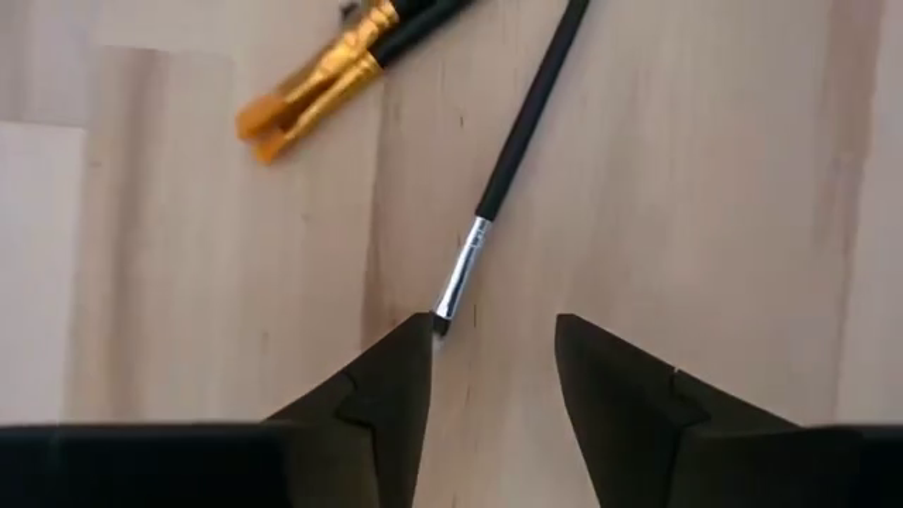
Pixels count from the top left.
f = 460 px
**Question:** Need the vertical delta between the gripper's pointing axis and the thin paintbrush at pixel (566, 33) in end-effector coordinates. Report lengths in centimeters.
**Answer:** up: 7.2

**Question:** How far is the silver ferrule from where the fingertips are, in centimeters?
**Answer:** 3.2

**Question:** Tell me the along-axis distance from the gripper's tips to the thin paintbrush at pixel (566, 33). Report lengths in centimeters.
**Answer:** 5.4

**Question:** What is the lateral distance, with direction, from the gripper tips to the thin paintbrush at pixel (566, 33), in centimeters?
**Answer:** right: 2.3

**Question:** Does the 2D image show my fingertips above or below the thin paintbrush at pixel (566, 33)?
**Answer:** below

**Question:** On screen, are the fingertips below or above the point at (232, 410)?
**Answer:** above

